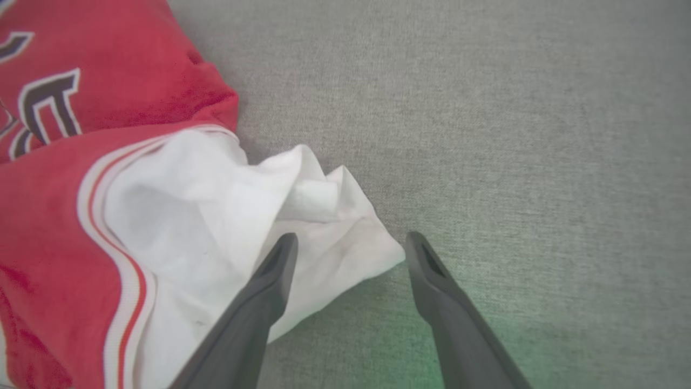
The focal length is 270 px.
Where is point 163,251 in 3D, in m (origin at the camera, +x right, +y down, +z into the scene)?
(-0.070, 0.023, 0.102)

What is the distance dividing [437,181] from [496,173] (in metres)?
0.028

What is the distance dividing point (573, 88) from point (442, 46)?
74 millimetres

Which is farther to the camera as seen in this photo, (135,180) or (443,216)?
(443,216)

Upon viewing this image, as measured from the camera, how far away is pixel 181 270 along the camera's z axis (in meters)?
0.103

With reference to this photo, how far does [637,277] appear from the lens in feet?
0.340

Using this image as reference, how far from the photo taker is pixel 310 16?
0.182 m

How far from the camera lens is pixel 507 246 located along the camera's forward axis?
11.4cm

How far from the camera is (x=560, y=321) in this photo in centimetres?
10.4

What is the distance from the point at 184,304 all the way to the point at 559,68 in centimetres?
21.9

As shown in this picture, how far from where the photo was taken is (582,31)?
0.153 meters

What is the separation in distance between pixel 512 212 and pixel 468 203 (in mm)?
19

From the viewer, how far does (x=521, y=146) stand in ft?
0.418

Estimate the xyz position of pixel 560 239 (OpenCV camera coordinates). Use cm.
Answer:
(9.3, 2.0, 11.2)

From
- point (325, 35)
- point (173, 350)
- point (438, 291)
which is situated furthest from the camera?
point (325, 35)

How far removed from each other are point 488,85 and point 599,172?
0.220ft

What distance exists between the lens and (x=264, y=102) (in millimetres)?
156

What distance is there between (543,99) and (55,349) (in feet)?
0.824

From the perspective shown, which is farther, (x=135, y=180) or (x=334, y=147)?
(x=334, y=147)

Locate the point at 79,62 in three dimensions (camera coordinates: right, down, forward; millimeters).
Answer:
(-119, -59, 114)

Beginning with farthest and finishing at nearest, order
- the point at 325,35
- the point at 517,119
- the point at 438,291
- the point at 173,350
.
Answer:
1. the point at 325,35
2. the point at 517,119
3. the point at 173,350
4. the point at 438,291

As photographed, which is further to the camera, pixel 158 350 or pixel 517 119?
pixel 517 119

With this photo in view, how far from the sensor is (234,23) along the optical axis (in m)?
0.190
